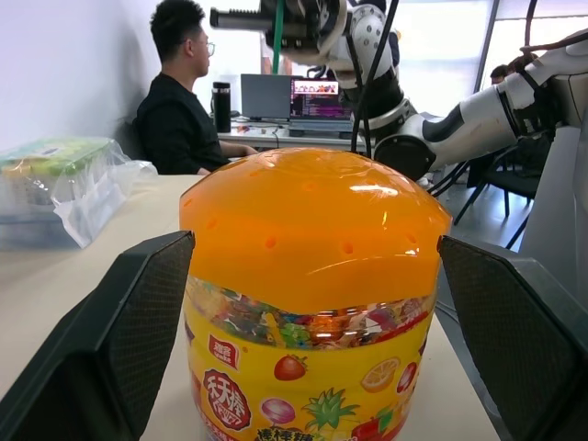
Farther one, the jar near (312, 230) or the spot at pixel (235, 179)?
the spot at pixel (235, 179)
What depth would a depth sensor at the camera report for the spot at pixel (103, 403) in cm? Write numbers in words.
six centimetres
How do the spot at pixel (67, 182) and the spot at pixel (380, 115) compare, which is closer to the camera?
the spot at pixel (380, 115)
In this picture, how far from the camera is the spot at pixel (113, 167) in cm? Write numbers in words.
sixty-one centimetres
What distance separates the spot at pixel (280, 327) from the camera in cm? Write numbers in words.
thirteen centimetres
Give the depth of the spot at pixel (348, 361) relative to the camera. (Unit: cm) Write numbers in words.
fourteen centimetres
